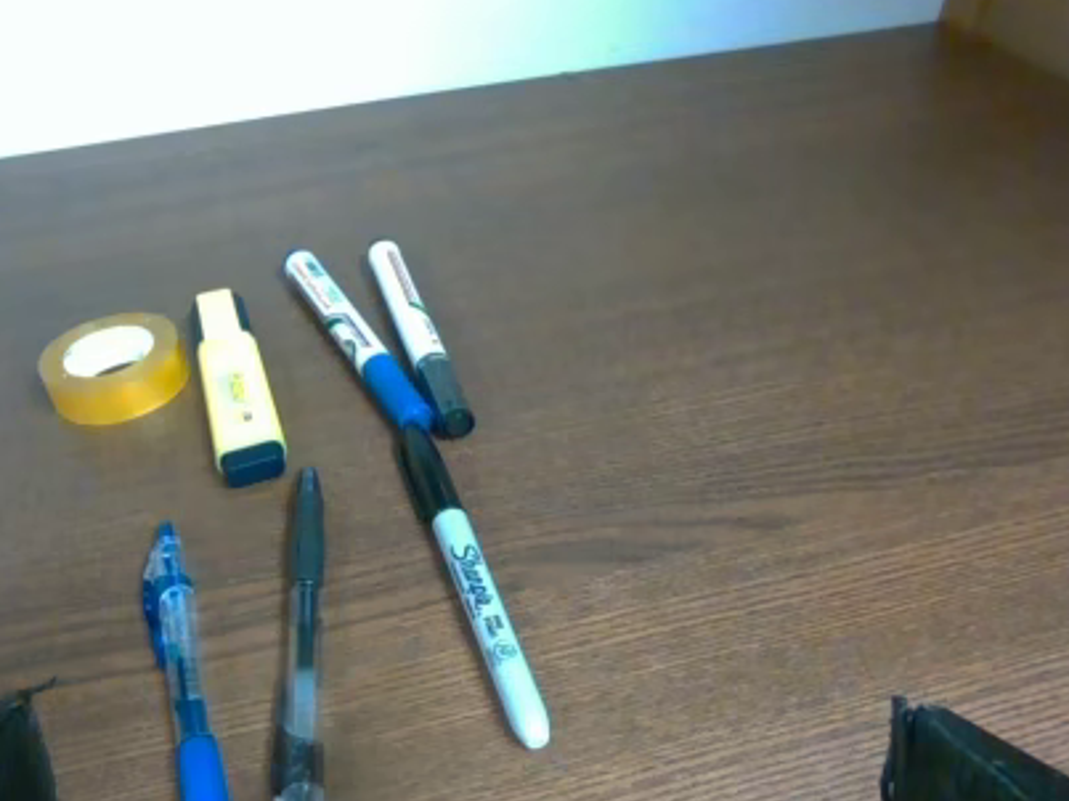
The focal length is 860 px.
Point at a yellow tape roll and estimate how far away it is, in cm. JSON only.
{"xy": [115, 367], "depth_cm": 36.3}
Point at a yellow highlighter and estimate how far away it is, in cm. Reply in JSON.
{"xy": [250, 446], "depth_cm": 31.9}
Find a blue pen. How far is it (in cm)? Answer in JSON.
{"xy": [168, 590], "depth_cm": 27.8}
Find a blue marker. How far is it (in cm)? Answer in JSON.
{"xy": [385, 380], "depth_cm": 34.4}
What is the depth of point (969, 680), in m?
0.252
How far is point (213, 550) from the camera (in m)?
0.301
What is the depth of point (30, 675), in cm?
26.7
